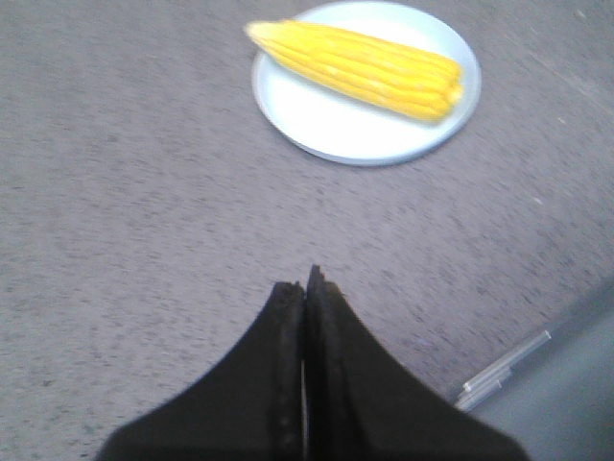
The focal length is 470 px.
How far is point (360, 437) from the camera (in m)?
0.061
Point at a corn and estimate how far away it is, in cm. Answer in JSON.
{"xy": [408, 81], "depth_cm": 35.2}
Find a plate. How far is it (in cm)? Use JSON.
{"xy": [336, 127], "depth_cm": 38.2}
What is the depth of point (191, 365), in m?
0.290
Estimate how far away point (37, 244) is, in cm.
34.4
